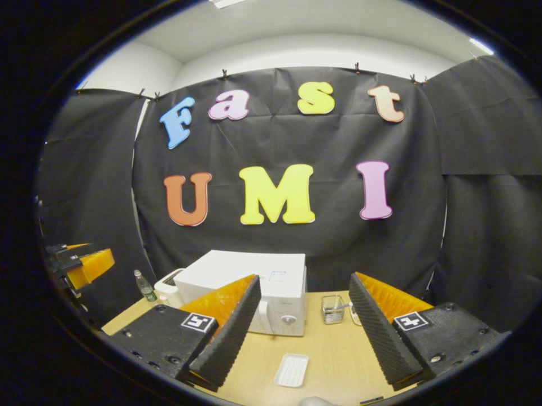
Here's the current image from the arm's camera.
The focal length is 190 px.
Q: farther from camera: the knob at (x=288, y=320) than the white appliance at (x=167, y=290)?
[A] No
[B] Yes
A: A
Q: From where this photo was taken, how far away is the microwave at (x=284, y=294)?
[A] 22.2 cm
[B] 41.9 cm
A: B
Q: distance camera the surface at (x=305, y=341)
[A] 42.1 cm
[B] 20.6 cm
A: A
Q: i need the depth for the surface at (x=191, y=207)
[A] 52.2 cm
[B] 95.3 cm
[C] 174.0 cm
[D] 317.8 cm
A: B
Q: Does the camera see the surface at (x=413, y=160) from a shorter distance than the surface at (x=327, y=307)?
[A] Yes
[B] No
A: B
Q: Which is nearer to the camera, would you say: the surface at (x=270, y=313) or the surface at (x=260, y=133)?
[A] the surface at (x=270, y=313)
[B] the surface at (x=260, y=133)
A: A
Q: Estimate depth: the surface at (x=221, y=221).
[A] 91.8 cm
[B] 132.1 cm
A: A
